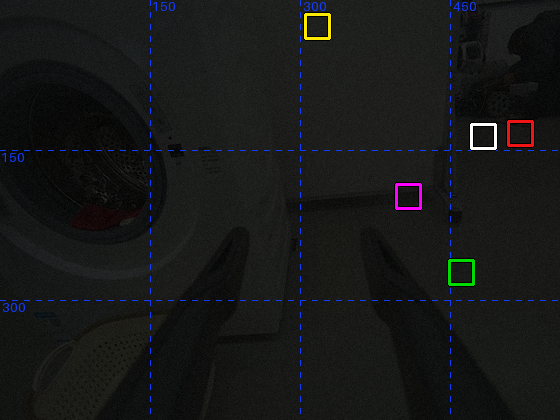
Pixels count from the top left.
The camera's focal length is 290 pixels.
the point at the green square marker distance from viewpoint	76 centimetres
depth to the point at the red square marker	185 centimetres
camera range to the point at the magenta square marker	124 centimetres
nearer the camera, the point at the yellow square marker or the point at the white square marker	The point at the yellow square marker
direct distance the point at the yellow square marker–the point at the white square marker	160 centimetres
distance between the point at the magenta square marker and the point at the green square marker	53 centimetres
